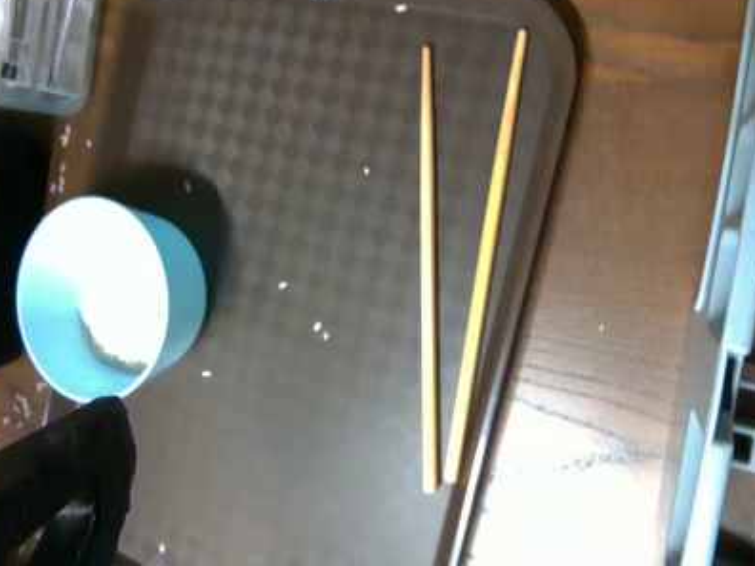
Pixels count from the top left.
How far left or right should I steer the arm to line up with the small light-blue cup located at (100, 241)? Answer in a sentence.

Lining my fingers up with the small light-blue cup located at (100, 241) takes a sideways move of 224 mm to the left.

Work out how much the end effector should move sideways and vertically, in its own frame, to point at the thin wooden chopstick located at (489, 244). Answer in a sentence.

In the gripper's frame, pointing the fingers straight at the thin wooden chopstick located at (489, 244) calls for a shift of 16 mm to the right and 76 mm down.

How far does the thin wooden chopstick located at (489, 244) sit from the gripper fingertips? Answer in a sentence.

The thin wooden chopstick located at (489, 244) lies roughly 233 mm from the fingertips.

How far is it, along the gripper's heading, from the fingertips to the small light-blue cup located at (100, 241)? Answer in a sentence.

In the pointing direction, the distance still to close between the jaws and the small light-blue cup located at (100, 241) is 270 mm.

